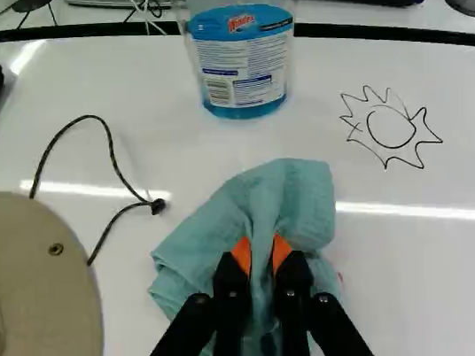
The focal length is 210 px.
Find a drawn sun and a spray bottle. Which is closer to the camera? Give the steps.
Drawn sun: pixel (390, 130), depth ≈ 27.2 cm
Spray bottle: pixel (238, 59), depth ≈ 20.6 cm
Depths: 20.6 < 27.2
Closer: spray bottle
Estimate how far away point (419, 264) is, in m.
0.213
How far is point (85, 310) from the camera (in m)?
0.195
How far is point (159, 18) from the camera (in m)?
0.345
